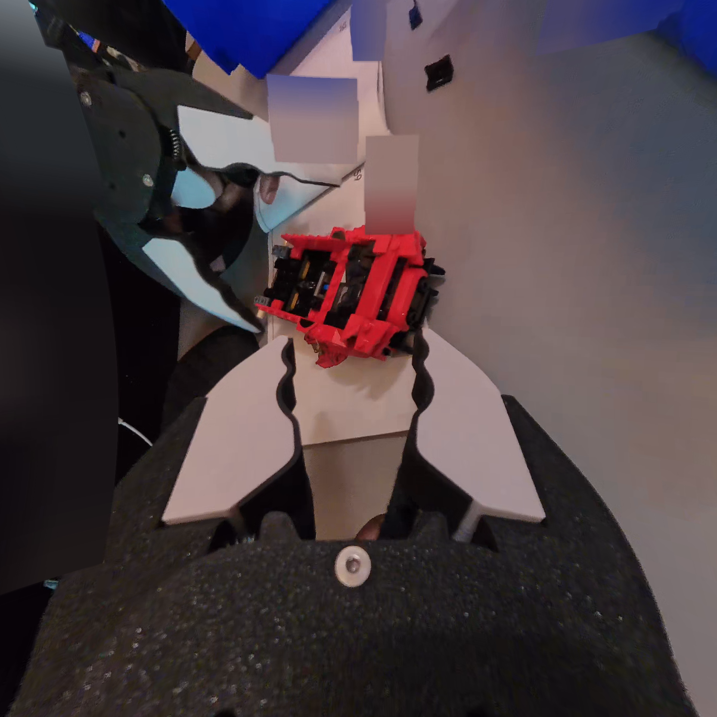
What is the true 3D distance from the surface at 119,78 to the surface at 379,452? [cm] 24.2 centimeters
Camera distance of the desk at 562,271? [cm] 12.8 centimeters
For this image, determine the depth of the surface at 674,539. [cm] 9.4 centimeters
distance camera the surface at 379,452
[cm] 16.0 centimeters
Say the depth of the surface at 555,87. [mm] 147 millimeters
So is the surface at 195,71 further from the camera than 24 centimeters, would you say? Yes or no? Yes
